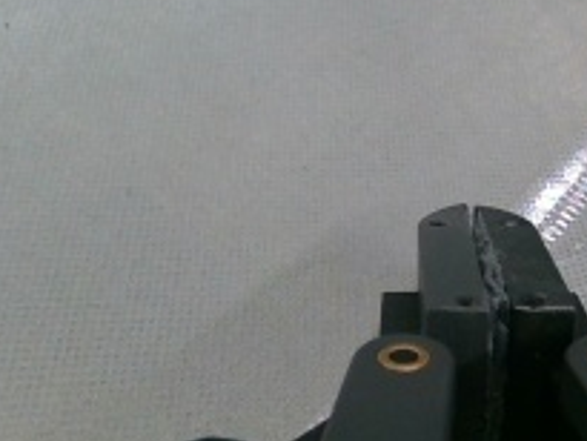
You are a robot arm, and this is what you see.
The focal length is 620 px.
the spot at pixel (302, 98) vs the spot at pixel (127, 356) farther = The spot at pixel (302, 98)
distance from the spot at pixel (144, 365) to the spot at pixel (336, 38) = 9.9 cm
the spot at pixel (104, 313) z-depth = 13.6 cm
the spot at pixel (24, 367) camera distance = 13.1 cm
